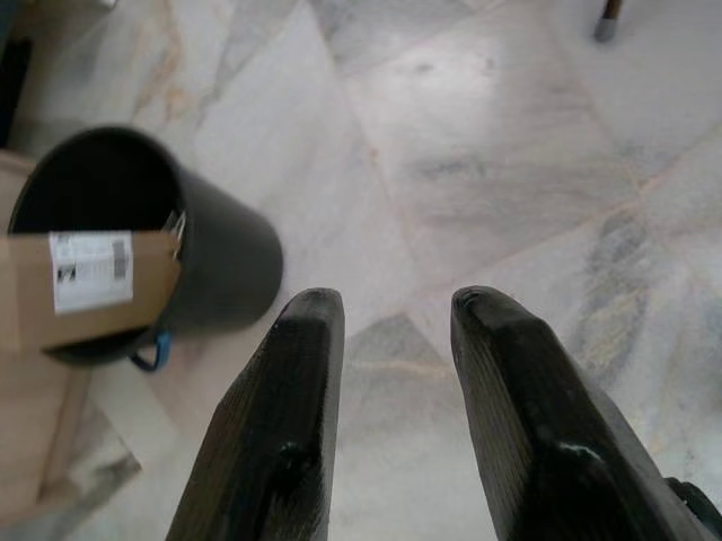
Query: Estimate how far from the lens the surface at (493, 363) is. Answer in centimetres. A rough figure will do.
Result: about 7 cm
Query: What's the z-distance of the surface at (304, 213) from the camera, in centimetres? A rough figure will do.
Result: about 77 cm
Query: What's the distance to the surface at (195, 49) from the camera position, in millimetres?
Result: about 872 mm
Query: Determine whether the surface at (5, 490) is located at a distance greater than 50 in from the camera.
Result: no
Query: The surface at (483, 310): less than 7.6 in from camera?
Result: yes
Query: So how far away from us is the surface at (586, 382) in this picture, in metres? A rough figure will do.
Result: about 0.06 m
